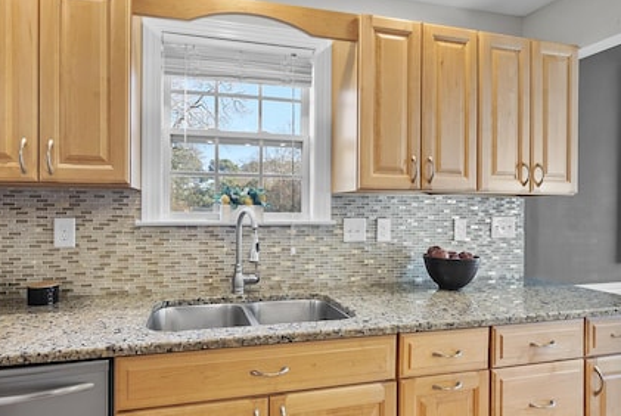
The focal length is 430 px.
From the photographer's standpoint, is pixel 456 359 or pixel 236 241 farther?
pixel 236 241

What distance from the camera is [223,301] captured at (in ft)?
6.42

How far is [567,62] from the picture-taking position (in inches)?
97.5

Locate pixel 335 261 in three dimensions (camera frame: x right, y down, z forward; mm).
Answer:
(125, 294, 2346)

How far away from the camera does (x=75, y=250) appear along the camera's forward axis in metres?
1.87

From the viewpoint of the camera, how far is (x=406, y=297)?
6.92ft

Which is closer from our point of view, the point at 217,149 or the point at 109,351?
the point at 109,351

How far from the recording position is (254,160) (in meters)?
2.29

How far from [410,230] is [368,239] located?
0.91 ft

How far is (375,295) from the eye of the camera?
212cm

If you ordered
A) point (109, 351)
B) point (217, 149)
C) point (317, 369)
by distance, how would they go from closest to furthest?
point (109, 351)
point (317, 369)
point (217, 149)

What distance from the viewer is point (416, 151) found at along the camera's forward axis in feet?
6.96

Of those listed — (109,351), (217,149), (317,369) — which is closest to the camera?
(109,351)

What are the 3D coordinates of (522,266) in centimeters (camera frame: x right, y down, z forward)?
(131, 37, 282)

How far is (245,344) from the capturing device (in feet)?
4.56

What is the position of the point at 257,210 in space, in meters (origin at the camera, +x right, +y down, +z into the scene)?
(-0.27, 0.01, 2.11)

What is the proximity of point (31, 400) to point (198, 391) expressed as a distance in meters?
0.48

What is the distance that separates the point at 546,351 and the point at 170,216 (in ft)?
5.81

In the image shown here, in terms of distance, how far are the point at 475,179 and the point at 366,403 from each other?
4.09 feet

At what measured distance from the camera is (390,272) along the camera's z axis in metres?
2.46

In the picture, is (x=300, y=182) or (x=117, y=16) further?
(x=300, y=182)

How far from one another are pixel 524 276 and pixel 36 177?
275cm

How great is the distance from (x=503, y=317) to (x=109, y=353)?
1479 millimetres
